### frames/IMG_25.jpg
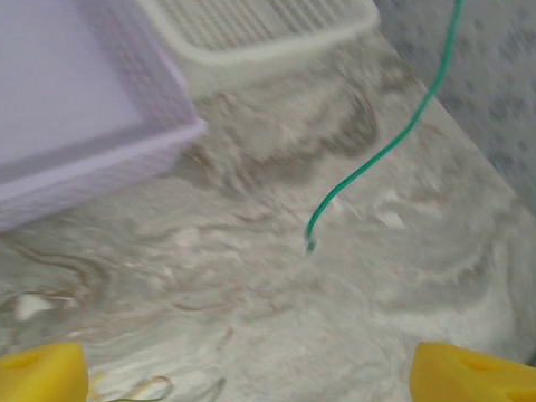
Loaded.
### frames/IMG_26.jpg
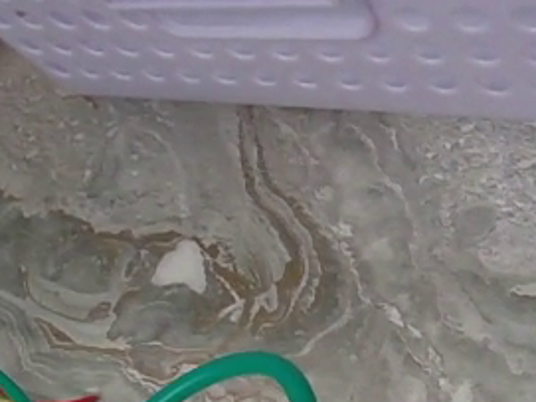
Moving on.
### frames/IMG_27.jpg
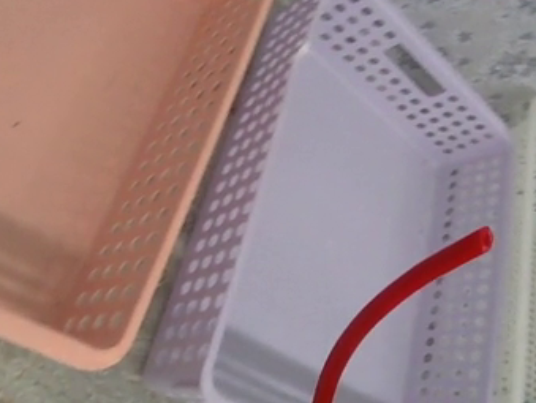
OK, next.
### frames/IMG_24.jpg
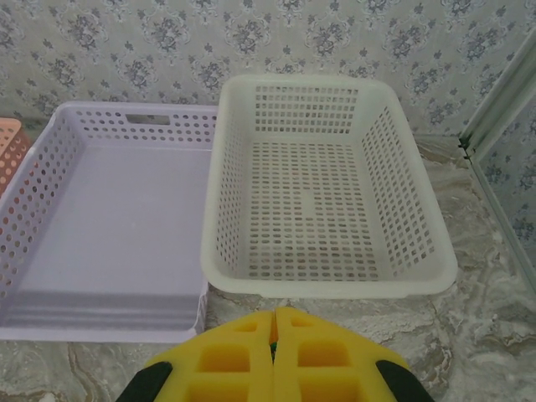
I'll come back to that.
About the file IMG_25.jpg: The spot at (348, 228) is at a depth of 461mm.
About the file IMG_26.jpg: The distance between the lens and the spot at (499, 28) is 185mm.
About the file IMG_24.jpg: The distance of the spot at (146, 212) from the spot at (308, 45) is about 342mm.
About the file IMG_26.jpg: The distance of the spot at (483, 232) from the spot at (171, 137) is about 124mm.
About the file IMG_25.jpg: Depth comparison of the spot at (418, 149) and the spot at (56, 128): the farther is the spot at (418, 149).
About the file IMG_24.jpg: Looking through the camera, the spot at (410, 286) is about 317mm away.
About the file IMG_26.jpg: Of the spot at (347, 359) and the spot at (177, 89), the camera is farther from the spot at (177, 89).
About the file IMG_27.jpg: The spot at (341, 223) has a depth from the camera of 510mm.
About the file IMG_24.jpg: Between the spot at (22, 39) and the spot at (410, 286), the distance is 602mm.
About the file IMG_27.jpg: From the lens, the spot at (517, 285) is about 481mm away.
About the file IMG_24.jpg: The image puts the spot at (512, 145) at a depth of 550mm.
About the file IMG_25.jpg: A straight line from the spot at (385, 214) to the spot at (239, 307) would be 208mm long.
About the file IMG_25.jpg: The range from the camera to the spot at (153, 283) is 349mm.
